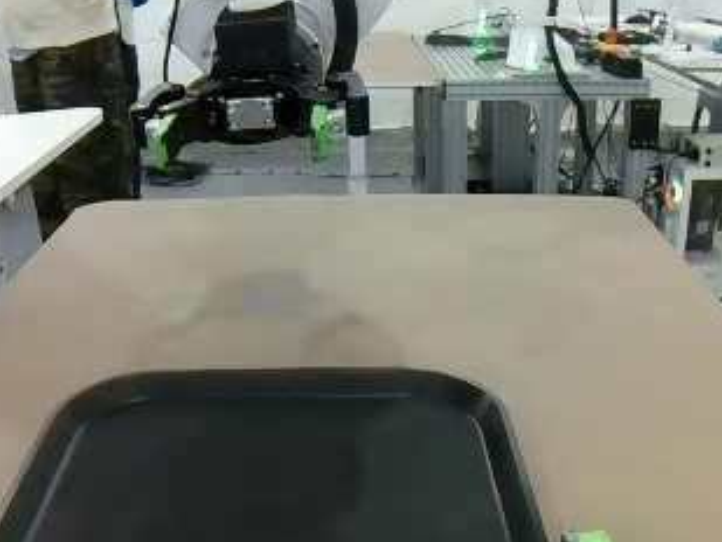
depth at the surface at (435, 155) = 280 centimeters
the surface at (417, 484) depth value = 43 centimeters
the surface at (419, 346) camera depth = 58 centimeters
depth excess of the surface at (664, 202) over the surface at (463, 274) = 187 centimeters
